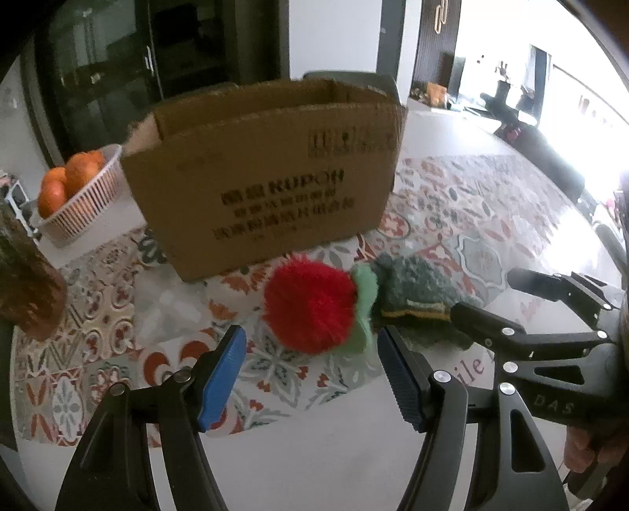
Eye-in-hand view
Placing ten identical items end to end, which would make the longer row: ten of the cardboard box @ (239, 176) or the red pompom toy?
[a] the cardboard box [b] the red pompom toy
Answer: a
Would the red pompom toy overhang the gripper more than the cardboard box @ (239, 176) does?
[a] yes [b] no
Answer: b
